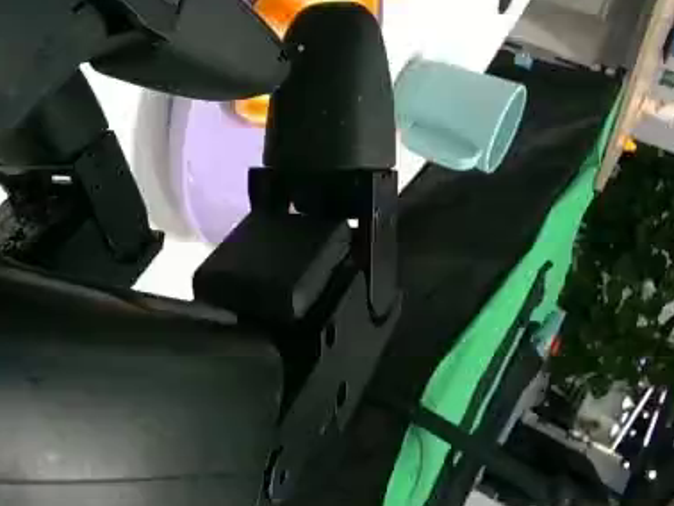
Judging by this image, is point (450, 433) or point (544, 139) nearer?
point (450, 433)

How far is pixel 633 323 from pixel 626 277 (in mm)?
333

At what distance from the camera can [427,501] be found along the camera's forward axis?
1084 millimetres

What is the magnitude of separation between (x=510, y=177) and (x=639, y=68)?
3.619ft

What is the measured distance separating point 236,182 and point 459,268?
64.7 cm

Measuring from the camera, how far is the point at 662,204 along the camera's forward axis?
3.703 meters

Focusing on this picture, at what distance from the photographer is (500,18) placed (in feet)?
2.516

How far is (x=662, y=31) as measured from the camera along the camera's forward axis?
196.2 cm

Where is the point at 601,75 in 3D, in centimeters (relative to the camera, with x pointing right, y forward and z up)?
(45.6, 121.0, 30.8)

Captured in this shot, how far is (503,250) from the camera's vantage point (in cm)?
103.5

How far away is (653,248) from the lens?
3.853m

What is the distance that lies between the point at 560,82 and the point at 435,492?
2.318 ft

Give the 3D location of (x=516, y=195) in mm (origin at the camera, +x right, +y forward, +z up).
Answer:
(273, 1088, 91)

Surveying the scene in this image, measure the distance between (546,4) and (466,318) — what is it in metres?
1.502

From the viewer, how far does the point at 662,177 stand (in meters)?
3.653

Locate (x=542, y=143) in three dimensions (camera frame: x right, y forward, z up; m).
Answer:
(0.332, 1.141, 0.179)

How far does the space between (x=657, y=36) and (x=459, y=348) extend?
1.442 meters

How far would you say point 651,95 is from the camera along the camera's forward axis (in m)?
2.378

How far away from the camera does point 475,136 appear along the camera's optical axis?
56.0 centimetres
